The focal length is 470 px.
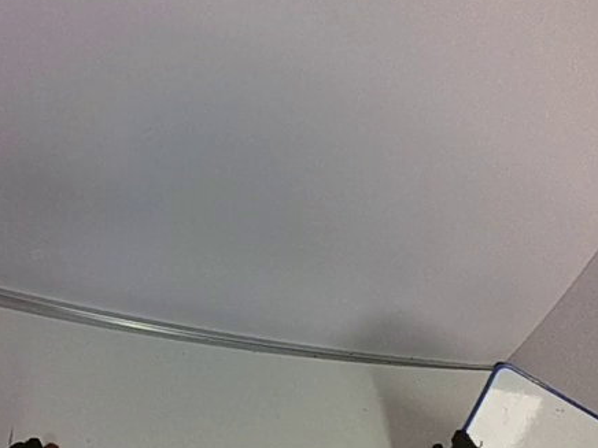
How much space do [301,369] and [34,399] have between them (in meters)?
0.386

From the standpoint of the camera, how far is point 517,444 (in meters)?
0.536

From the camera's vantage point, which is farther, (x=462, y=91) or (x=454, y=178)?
(x=454, y=178)

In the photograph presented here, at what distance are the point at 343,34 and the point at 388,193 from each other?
0.755 ft

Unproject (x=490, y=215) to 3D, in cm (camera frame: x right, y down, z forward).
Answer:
(30.6, -1.4, 70.7)

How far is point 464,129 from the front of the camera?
603 mm

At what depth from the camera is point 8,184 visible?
1.559ft

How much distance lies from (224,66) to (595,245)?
83.2 cm

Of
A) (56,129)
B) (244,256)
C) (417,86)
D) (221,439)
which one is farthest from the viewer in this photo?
(244,256)

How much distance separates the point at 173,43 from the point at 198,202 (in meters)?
0.198

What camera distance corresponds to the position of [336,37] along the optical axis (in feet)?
1.606

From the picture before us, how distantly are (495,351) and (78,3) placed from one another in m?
1.001

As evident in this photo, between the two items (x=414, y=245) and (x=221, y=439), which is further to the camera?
(x=414, y=245)

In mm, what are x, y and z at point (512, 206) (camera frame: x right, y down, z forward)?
(349, -30, 711)

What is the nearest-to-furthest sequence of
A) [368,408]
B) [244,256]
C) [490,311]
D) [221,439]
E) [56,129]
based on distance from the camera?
[56,129] < [221,439] < [244,256] < [368,408] < [490,311]

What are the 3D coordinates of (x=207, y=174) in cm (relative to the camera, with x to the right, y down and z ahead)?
(-10.7, -5.9, 54.3)

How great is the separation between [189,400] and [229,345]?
142mm

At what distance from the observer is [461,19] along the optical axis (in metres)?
0.511

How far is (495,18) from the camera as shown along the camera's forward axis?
0.520 metres

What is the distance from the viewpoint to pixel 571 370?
0.856m

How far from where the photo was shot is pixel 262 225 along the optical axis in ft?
1.980

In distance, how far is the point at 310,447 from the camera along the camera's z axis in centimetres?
55.7

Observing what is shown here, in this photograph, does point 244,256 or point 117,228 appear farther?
point 244,256
